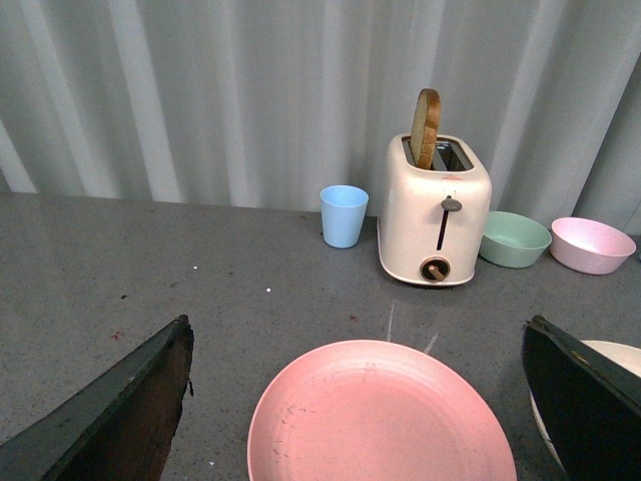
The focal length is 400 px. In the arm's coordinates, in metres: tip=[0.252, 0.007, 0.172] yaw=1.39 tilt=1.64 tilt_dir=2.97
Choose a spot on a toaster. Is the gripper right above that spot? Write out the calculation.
Toaster: pixel (436, 210)
Going straight down, the gripper lands: below the picture
Offset right in the picture ≈ 0.138 m
Offset up in the picture ≈ 0.384 m
Picture right, in the arm's axes = (cos(yaw), sin(yaw)) = (cos(1.39), sin(1.39)) = (0.180, 0.984)
Picture up, in the arm's axes = (-sin(yaw), cos(yaw)) = (-0.984, 0.180)
Move = offset right × picture right + offset up × picture up = 0.138 × (0.180, 0.984) + 0.384 × (-0.984, 0.180) = (-0.353, 0.205) m
New position = tip + move = (0.252, 0.007) + (-0.353, 0.205) = (-0.101, 0.212) m
Distance to move = √((-0.353)² + 0.205²) = 0.408 m
Lined up (within 0.02 m)? 0.408 ≥ 0.02, so no
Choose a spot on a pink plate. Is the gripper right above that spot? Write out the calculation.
Pink plate: pixel (381, 422)
Going straight down, the gripper lands: below the picture
Offset right in the picture ≈ 0.057 m
Offset up in the picture ≈ 0.193 m
Picture right, in the arm's axes = (cos(yaw), sin(yaw)) = (cos(1.39), sin(1.39)) = (0.180, 0.984)
Picture up, in the arm's axes = (-sin(yaw), cos(yaw)) = (-0.984, 0.180)
Move = offset right × picture right + offset up × picture up = 0.057 × (0.180, 0.984) + 0.193 × (-0.984, 0.180) = (-0.180, 0.091) m
New position = tip + move = (0.252, 0.007) + (-0.180, 0.091) = (0.072, 0.098) m
Distance to move = √((-0.180)² + 0.091²) = 0.202 m
Lined up (within 0.02 m)? 0.202 ≥ 0.02, so no
